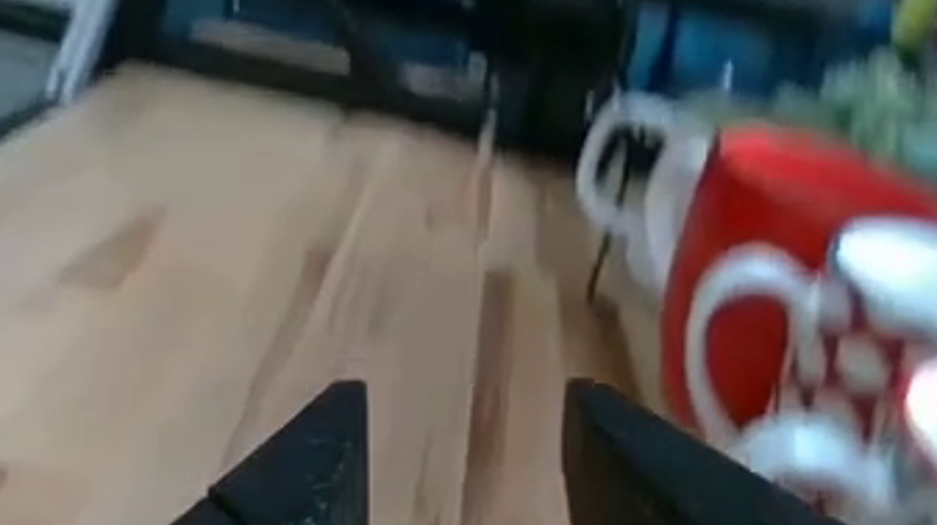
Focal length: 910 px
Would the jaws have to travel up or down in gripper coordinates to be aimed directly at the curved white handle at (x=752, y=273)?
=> down
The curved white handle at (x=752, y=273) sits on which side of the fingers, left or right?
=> right
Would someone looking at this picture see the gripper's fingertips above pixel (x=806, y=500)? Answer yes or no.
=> yes
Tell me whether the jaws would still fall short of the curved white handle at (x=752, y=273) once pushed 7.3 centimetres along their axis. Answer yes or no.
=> yes
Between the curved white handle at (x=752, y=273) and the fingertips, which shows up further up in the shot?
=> the curved white handle at (x=752, y=273)
